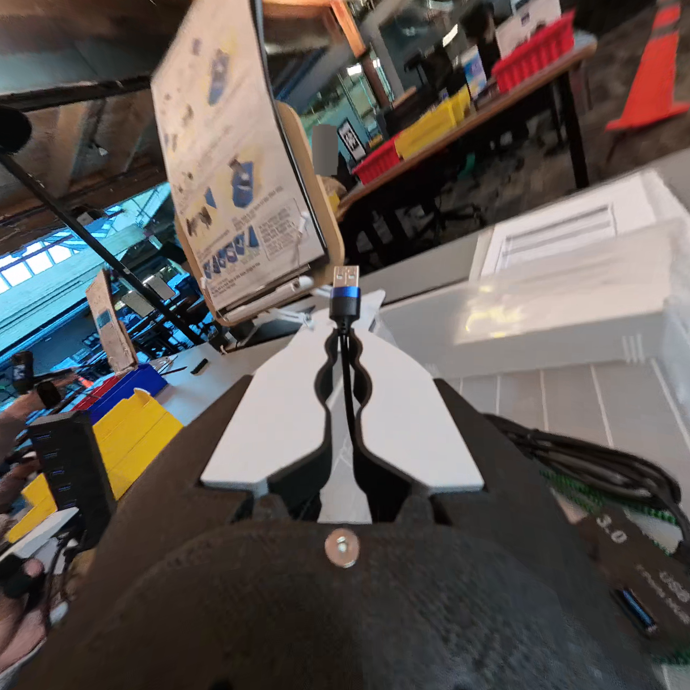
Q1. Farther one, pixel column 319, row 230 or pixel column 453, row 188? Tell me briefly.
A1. Pixel column 453, row 188 is more distant.

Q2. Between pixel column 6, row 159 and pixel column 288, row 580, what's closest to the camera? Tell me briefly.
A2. The closer one is pixel column 288, row 580.

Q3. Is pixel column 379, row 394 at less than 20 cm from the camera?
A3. yes

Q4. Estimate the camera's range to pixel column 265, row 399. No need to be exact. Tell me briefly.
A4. About 9 cm from the camera.

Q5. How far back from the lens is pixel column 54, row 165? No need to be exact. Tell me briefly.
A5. Close to 453 cm.

